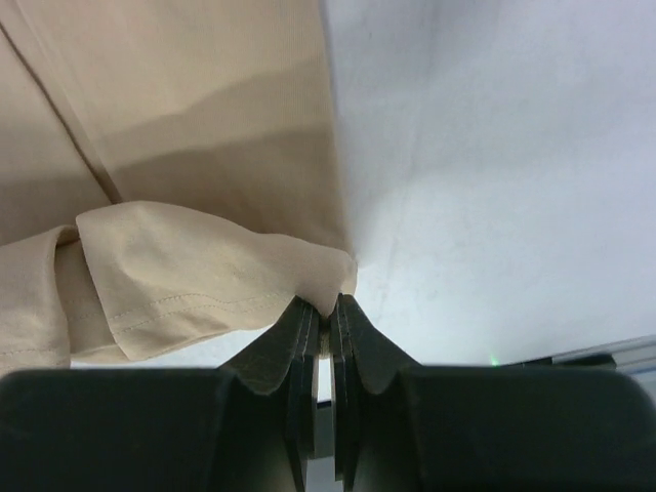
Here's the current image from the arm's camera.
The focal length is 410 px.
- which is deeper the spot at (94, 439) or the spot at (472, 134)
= spot at (472, 134)
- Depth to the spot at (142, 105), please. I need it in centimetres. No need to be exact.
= 17
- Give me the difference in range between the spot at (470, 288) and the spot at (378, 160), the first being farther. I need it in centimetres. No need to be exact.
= 8
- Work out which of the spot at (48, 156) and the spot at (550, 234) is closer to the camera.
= spot at (48, 156)
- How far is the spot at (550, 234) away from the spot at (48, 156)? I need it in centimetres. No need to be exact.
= 27
